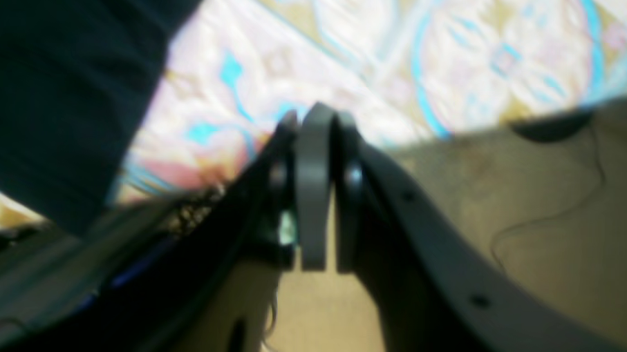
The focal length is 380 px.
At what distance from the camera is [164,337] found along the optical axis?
0.052 meters

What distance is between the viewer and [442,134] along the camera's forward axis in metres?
0.179

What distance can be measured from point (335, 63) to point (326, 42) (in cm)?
1.0

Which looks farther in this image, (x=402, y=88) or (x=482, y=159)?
(x=482, y=159)

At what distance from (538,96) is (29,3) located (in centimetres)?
23.4

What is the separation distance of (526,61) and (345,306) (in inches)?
39.34

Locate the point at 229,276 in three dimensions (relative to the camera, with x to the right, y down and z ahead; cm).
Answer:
(-1.4, 1.7, 6.6)

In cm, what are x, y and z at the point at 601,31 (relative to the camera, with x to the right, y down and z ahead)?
(13.2, -6.6, 16.6)

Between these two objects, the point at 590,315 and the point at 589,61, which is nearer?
the point at 589,61

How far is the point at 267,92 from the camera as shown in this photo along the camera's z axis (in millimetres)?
175

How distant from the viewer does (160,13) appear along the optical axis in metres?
0.165

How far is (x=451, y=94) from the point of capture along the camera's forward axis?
174 mm

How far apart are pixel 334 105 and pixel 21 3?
0.477 ft

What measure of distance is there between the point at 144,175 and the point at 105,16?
0.241 feet

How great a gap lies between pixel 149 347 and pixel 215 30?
0.149 m

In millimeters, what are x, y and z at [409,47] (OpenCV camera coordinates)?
(44, -59, 170)

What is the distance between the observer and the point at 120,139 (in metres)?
0.178

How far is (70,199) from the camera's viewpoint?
0.183 m

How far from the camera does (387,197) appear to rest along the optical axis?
8.1cm

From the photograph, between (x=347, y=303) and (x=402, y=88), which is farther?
(x=347, y=303)

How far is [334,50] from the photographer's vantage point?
0.559 feet
